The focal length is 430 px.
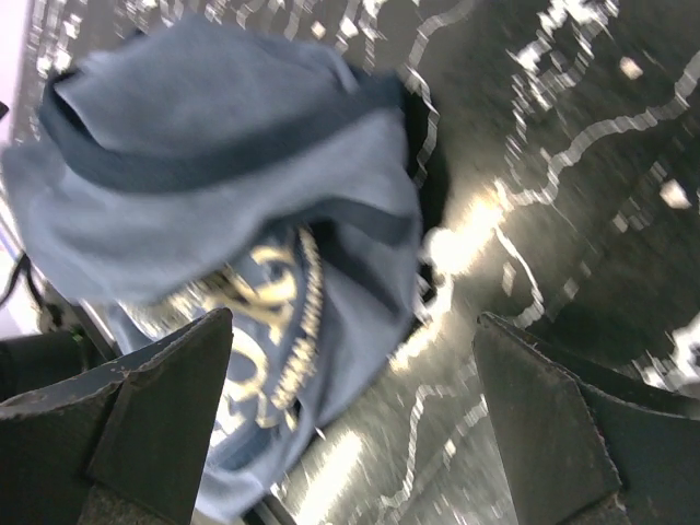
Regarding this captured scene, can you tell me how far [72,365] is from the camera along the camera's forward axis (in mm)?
372

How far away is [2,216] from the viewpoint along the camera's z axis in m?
0.53

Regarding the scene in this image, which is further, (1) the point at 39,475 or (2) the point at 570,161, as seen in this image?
(2) the point at 570,161

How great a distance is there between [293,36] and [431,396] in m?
0.21

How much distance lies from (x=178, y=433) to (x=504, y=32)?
0.625 ft

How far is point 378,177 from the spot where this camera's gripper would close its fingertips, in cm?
6.4

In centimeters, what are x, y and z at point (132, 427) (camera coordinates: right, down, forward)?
(-4.4, 3.2, 8.5)

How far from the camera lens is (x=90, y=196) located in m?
0.17

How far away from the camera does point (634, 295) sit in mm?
156

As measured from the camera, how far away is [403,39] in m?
0.20

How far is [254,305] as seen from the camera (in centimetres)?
20.1

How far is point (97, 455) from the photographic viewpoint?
0.241ft

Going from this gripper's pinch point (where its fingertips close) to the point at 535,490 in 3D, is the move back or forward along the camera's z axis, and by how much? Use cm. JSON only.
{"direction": "back", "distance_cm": 5.0}

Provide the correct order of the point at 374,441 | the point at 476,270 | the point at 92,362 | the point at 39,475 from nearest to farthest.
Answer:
the point at 39,475
the point at 476,270
the point at 374,441
the point at 92,362

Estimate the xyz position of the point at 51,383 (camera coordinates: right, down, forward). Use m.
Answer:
(-0.255, 0.098, 0.357)

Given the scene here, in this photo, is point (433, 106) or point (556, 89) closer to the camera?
point (556, 89)

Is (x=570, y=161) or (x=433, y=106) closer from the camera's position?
(x=570, y=161)

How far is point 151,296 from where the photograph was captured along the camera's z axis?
0.19 metres

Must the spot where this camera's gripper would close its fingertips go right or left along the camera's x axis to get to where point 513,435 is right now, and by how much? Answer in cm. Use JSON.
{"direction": "right", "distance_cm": 4.4}

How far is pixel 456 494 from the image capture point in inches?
7.92

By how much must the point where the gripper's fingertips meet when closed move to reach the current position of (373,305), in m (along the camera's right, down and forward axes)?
(0.011, -0.001, 0.051)

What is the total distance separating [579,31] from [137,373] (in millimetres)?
189

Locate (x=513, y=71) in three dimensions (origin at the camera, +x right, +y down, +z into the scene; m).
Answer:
(0.066, -0.081, 0.177)

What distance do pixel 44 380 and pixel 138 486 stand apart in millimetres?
345

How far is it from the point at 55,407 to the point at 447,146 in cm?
17.4

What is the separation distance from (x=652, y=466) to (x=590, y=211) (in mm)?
124

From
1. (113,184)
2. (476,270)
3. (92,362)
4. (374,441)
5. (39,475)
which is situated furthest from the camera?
(92,362)
